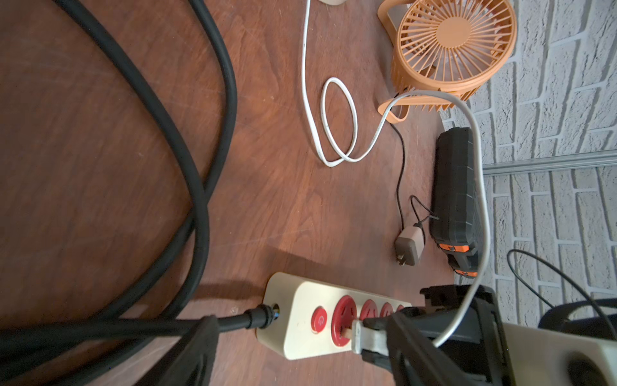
Tell me the distance between the camera and the spot at pixel (x=96, y=268).
[A] 8.9 cm [B] 5.3 cm
Answer:
[A] 8.9 cm
Estimate the distance that separates the spot at pixel (x=236, y=81) and the brass prong seen at (x=345, y=330).
[A] 9.8 cm [B] 18.4 cm [C] 5.3 cm
Answer:
[B] 18.4 cm
How far is the spot at pixel (x=96, y=268) away from the spot at pixel (x=111, y=114)?
[A] 3.6 cm [B] 6.1 cm
Answer:
[B] 6.1 cm
